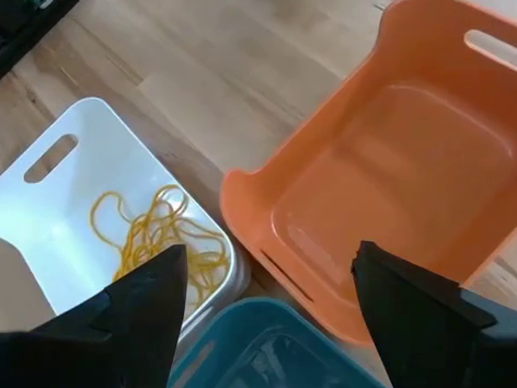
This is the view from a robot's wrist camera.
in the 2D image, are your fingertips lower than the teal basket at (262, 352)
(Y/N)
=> N
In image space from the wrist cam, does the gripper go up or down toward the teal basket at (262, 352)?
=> down
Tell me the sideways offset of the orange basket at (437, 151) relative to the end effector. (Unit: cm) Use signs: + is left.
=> -14.1
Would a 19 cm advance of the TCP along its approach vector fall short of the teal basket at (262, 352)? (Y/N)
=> N
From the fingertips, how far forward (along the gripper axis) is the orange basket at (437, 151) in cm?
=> 17.5
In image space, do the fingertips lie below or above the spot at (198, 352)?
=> above
